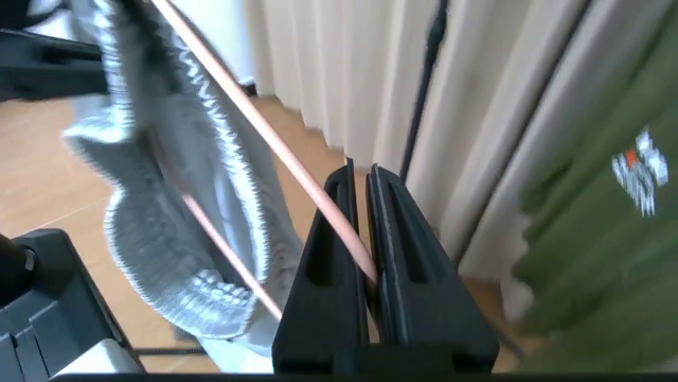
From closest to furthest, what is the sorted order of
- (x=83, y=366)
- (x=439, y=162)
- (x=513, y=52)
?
(x=83, y=366), (x=513, y=52), (x=439, y=162)

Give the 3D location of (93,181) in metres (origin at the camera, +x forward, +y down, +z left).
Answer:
(1.454, -0.033, 1.028)

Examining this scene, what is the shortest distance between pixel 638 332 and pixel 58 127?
7.186ft

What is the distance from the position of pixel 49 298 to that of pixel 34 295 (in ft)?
0.06

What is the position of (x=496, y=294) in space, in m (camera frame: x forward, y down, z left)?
(1.070, 0.327, -0.505)

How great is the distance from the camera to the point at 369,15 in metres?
0.91

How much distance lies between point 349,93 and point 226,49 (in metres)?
0.82

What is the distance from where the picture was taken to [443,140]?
90.6 centimetres

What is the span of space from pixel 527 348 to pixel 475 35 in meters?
0.85

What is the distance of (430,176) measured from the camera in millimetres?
1026

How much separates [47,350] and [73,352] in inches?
1.12

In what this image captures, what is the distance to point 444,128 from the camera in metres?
0.88

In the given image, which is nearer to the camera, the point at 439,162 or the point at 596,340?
the point at 596,340

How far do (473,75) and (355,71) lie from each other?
40.0 centimetres

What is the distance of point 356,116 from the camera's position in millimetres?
1187

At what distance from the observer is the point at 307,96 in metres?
1.30

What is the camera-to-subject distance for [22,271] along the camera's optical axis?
416 mm

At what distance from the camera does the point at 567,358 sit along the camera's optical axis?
48.9 cm

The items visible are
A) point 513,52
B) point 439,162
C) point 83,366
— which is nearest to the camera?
point 83,366

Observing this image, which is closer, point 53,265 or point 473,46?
point 53,265

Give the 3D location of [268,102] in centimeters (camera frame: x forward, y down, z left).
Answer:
(169.9, -43.1, 32.8)

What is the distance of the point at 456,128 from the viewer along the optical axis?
2.831ft

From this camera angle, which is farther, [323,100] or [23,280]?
[323,100]
